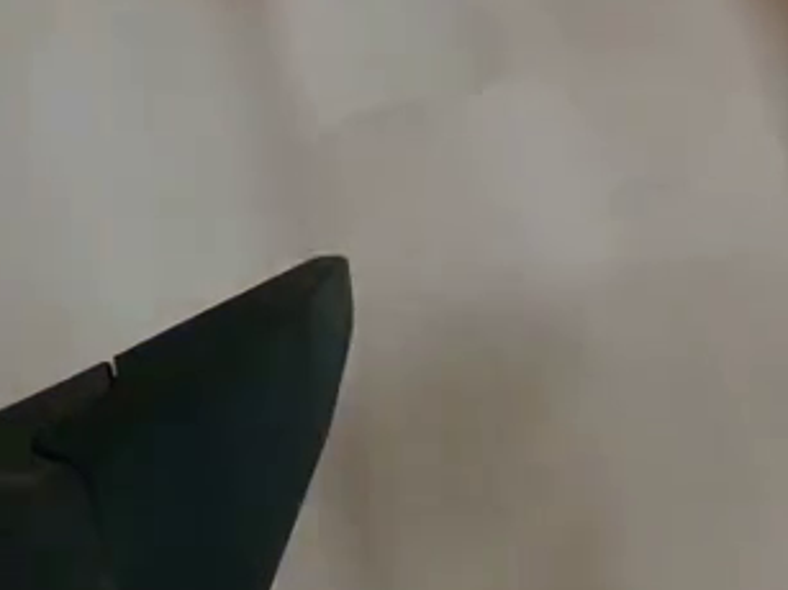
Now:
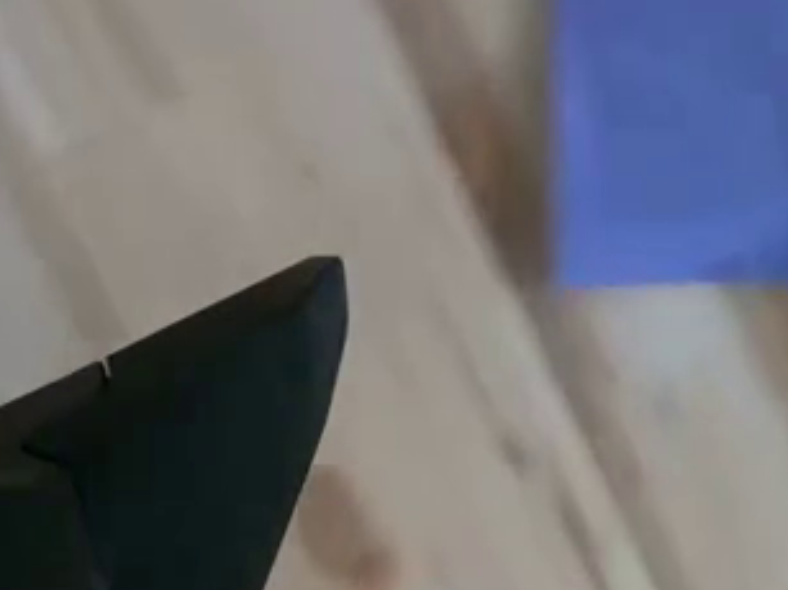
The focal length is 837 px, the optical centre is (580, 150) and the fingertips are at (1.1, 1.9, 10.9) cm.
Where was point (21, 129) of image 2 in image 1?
[302, 96]
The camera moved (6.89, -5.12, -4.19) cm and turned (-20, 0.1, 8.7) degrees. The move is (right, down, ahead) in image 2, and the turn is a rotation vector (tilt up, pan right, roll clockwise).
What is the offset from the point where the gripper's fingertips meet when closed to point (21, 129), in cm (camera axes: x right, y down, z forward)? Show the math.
Same point in image 1: (302, 96)
Lens distortion: small
Without the rotation = (302, 96) rotated by (20, -0.1, -8.7) degrees = (249, -167)
Disparity in y = -167 − 129 = -296 px
Pixels from centre = -167 − 150 = -317 px
Depth = (focal length × move down − pixels from centre × move ahead) / disparity = (837 × (-5.12) − (-317) × (-4.19)) / (-296) = (-4285.44 − 1328.23) / (-296) = -5613.67 / (-296) = 19.0 cm
Right of the camera ≈ -12.9 cm
Down from the camera ≈ -0.5 cm
Offset = (right, down, depth) − fingertips = (-12.9, -0.5, 19.0) − (1.1, 1.9, 10.9) = (-14.0, -2.4, 8.1) cm
Between the fingers? no
